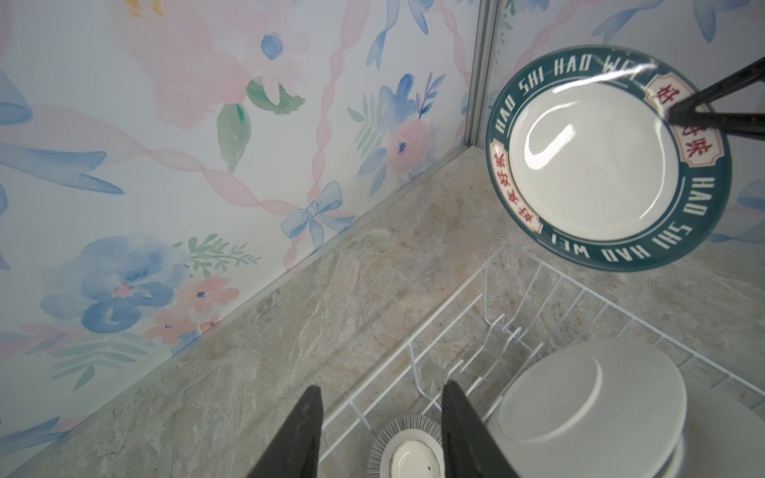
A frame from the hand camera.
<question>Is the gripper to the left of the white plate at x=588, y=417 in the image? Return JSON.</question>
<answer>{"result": true}</answer>
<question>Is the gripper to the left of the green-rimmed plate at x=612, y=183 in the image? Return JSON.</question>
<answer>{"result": true}</answer>
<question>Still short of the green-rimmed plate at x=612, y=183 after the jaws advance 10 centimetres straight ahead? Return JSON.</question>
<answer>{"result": true}</answer>
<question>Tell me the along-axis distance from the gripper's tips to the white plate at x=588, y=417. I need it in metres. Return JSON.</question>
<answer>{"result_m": 0.070}</answer>
